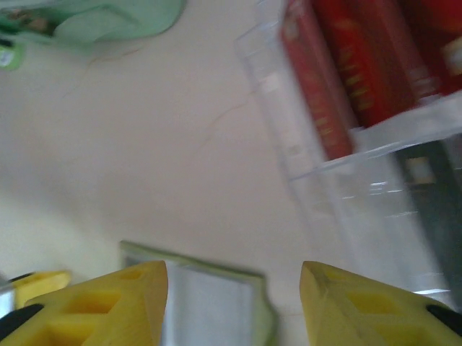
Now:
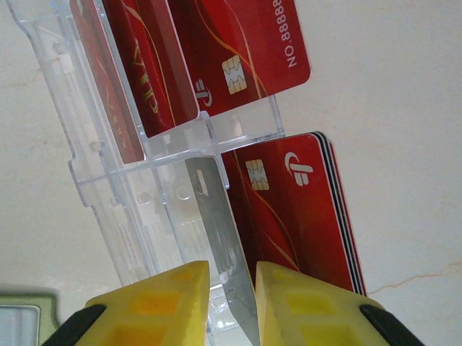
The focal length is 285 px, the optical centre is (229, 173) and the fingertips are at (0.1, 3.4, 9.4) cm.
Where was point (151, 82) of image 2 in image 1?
[367, 80]
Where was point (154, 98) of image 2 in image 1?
[370, 94]
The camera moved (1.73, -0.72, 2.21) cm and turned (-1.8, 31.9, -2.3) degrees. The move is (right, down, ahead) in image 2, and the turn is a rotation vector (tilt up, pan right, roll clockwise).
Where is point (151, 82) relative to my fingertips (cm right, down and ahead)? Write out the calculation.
Same point in image 1: (367, 80)
Lens distortion: small
With the camera's turn undone = (367, 80) rotated by (1.8, -31.9, 2.3) degrees = (203, 82)
Shift in x = 203 - 151 = 52 px
Pixels from centre = 203 - 229 = -26 px
Depth = (focal length * move right - pixels from centre * move ahead) / shift = (285 * 1.73 - (-26) * 2.21) / 52 = (493.05 - (-57.46)) / 52 = 550.51 / 52 = 10.6 cm
Right of the camera = (x - centre x) * depth / focal length = (151 - 229) * 10.6 / 285 = -2.9 cm
Down from the camera = (y - centre y) * depth / focal length = (82 - 173) * 10.6 / 285 = -3.4 cm
From the fingertips = (right, down, depth) - fingertips = (-2.9, -3.4, 10.6) - (0.1, 3.4, 9.4) = (-3.0, -6.8, 1.2) cm
If I closed now, would that point be between the fingertips? no
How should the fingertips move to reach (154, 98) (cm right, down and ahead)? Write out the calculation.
Same point in image 1: (370, 94)
Lens distortion: small
With the camera's turn undone = (370, 94) rotated by (1.8, -31.9, 2.3) degrees = (204, 95)
Shift in x = 204 - 154 = 50 px
Pixels from centre = 204 - 229 = -25 px
Depth = (focal length * move right - pixels from centre * move ahead) / shift = (285 * 1.73 - (-25) * 2.21) / 50 = (493.05 - (-55.25)) / 50 = 548.3 / 50 = 11.0 cm
Right of the camera = (x - centre x) * depth / focal length = (154 - 229) * 11.0 / 285 = -2.9 cm
Down from the camera = (y - centre y) * depth / focal length = (98 - 173) * 11.0 / 285 = -2.9 cm
From the fingertips = (right, down, depth) - fingertips = (-2.9, -2.9, 11.0) - (0.1, 3.4, 9.4) = (-3.0, -6.3, 1.6) cm
If I closed now, would that point be between the fingertips? no
